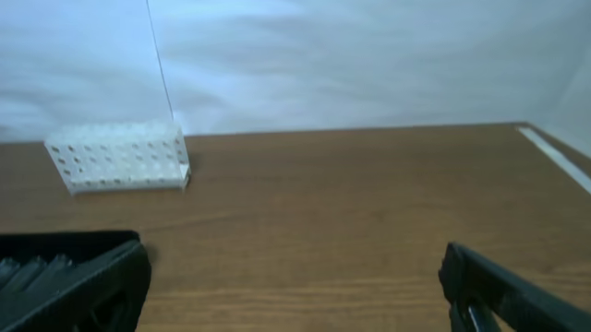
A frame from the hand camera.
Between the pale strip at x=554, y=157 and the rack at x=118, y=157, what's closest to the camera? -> The rack.
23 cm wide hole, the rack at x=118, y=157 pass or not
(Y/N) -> Y
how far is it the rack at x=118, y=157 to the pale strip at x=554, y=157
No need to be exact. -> I get 0.75 m.
